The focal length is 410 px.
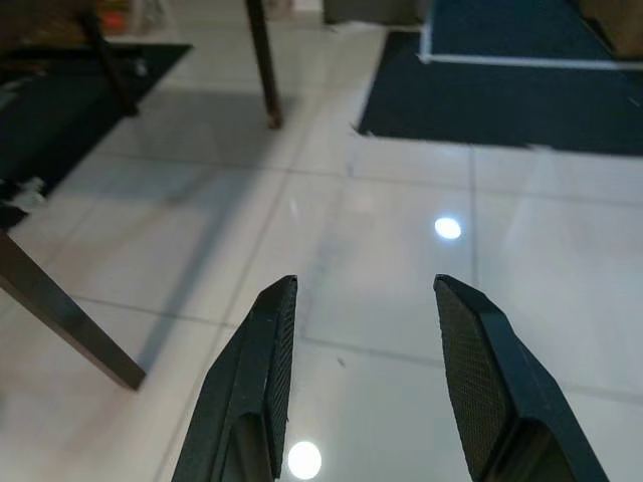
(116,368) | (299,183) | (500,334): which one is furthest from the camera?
(299,183)

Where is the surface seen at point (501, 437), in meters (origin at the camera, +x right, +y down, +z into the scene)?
(0.031, 0.035, 0.070)

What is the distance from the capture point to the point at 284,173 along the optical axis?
1.207 meters

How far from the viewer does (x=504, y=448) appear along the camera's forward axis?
2.78 inches

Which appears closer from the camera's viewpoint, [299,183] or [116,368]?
[116,368]

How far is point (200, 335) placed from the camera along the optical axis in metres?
0.873

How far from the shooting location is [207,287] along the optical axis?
95.4 centimetres

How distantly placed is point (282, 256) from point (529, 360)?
0.930m

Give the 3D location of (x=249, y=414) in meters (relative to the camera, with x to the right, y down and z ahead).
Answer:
(-0.012, 0.029, 0.066)

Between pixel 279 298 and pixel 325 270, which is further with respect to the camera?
pixel 325 270

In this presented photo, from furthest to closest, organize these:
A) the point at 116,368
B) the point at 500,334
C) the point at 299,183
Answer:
1. the point at 299,183
2. the point at 116,368
3. the point at 500,334

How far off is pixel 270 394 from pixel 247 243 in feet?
3.211

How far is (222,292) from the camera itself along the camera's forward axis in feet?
3.082

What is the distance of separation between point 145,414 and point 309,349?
339mm

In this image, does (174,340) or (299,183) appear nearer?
(174,340)

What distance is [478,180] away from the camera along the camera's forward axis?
1.113 m

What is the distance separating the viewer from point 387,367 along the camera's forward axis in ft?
2.617

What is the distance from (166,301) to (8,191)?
0.597 meters

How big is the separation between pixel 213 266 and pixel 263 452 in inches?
37.86

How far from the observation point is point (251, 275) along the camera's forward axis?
965 millimetres

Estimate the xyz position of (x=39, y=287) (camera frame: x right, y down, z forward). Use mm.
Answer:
(-399, 73, 572)

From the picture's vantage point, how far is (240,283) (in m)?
0.952

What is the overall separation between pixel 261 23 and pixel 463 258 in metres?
0.835
